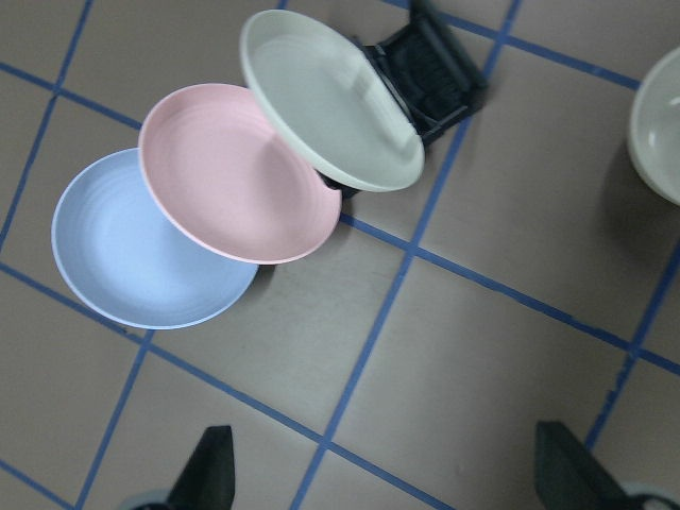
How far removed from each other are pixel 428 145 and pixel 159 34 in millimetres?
348

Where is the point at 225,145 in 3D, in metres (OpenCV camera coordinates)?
(-0.119, -0.114, 0.503)

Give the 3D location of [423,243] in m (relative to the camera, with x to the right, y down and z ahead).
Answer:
(0.087, -0.014, 0.533)

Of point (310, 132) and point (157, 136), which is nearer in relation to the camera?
point (310, 132)

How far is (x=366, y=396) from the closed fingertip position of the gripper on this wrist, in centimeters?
39.9

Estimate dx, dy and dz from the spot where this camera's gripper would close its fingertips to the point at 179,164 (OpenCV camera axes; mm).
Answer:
(-168, -146, 308)

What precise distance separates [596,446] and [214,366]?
423mm

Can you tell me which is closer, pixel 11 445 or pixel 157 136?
pixel 157 136

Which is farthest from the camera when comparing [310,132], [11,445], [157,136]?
[11,445]

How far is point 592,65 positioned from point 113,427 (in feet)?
2.231

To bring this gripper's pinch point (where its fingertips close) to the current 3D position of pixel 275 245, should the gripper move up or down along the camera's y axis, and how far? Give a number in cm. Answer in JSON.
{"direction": "up", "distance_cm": 6.8}

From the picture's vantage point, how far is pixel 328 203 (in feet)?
1.682

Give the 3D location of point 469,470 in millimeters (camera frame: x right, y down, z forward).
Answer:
(135, 228, 526)

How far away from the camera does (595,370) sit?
501 mm

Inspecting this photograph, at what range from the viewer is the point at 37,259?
2.042 feet

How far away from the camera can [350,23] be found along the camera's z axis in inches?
21.49

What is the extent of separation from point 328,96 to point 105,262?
285 mm

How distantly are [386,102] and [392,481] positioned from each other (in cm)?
40.9

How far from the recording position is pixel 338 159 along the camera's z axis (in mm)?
424

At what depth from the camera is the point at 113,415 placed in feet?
1.984

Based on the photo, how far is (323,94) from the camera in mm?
469

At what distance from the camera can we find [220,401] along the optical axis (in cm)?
57.8

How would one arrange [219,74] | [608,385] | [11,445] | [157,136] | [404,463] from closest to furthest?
[157,136], [608,385], [404,463], [219,74], [11,445]

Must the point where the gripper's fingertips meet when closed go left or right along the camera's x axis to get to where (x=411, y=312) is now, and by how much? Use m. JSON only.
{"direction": "right", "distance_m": 0.062}

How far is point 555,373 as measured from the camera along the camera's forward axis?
0.509 m

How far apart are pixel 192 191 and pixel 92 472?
0.398m

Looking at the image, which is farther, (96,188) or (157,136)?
(96,188)
